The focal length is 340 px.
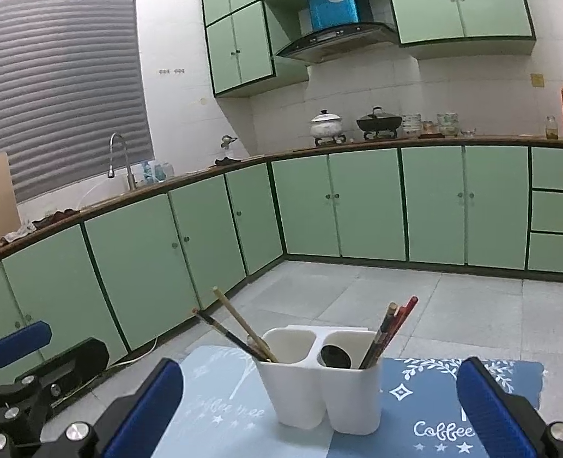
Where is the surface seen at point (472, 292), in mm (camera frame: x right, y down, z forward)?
(999, 317, 1526)

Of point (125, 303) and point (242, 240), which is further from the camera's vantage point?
point (242, 240)

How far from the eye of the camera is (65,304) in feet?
4.12

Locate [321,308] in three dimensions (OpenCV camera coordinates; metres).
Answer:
(0.210, 0.415, 1.720)

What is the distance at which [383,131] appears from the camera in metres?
2.08

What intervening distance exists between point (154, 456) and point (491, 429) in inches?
18.21

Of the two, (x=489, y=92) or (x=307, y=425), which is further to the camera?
(x=489, y=92)

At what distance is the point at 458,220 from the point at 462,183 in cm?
21.9

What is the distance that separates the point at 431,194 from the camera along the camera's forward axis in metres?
1.73

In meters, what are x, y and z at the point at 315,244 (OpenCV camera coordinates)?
(0.236, 0.106, 2.335)

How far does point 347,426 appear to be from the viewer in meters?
0.36

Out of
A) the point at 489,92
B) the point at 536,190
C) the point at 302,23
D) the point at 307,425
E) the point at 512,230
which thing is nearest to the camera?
the point at 307,425

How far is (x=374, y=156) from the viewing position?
1.88 metres

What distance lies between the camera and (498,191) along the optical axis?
148.7 centimetres

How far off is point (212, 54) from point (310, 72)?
0.83 metres

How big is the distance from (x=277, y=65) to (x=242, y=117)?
747 millimetres

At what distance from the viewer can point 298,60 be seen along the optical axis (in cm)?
234.9

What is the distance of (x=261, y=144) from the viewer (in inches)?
118.44

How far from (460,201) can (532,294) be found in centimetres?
64.9

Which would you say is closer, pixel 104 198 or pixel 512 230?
pixel 512 230

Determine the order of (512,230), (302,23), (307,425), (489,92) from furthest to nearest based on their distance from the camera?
(302,23) → (489,92) → (512,230) → (307,425)

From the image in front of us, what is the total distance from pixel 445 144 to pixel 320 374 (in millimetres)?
1629

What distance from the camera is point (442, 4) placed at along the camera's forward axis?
4.612 ft
